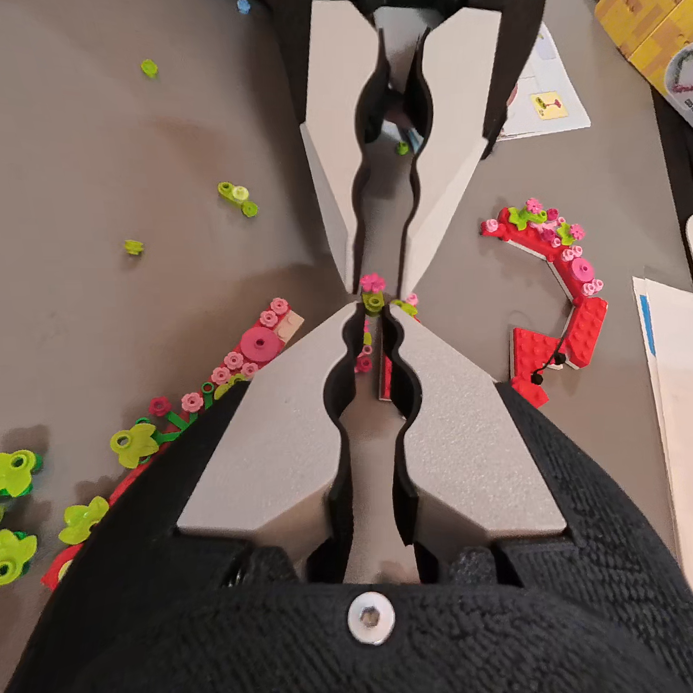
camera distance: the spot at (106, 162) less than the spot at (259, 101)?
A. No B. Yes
B
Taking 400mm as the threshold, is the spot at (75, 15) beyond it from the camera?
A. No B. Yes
A
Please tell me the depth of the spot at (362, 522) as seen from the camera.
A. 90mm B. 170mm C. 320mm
B
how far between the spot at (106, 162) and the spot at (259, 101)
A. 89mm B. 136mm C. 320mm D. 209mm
A
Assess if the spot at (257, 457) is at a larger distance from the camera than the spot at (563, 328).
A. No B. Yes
A
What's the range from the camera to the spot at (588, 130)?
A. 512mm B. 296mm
B
